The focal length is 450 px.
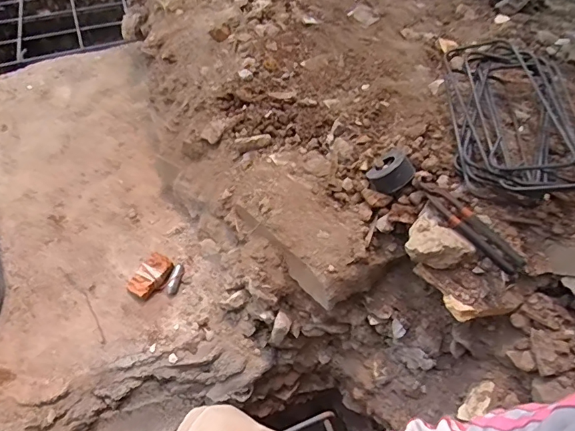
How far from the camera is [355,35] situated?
46.11 inches

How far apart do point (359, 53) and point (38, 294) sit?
3.113ft

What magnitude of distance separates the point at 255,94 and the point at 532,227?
657mm

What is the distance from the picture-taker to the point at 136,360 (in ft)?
2.989

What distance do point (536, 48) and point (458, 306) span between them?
2.493 ft

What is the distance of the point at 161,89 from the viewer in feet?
4.083

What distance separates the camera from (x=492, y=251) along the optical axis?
0.761 meters

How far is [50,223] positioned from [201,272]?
42.8cm

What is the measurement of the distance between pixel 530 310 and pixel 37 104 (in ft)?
5.172

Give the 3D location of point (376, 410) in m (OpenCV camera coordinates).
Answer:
(0.193, 0.422, 0.971)

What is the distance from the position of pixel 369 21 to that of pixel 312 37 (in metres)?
0.181

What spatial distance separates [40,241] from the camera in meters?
1.092

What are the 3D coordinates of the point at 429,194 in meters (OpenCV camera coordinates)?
(0.258, -0.038, 0.813)

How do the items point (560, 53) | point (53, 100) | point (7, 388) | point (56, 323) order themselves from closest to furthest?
point (7, 388), point (56, 323), point (560, 53), point (53, 100)

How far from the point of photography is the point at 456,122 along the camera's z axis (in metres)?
0.918

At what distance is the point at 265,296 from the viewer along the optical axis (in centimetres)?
92.3

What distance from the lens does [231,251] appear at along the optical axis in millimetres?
991

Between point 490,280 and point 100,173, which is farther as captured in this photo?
point 100,173

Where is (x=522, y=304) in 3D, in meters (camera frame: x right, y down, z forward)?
(0.436, 0.166, 0.828)

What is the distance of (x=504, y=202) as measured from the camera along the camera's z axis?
0.810 m

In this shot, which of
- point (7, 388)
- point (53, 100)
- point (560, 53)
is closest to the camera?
point (7, 388)

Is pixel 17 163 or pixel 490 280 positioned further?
pixel 17 163

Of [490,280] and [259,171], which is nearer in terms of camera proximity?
[490,280]
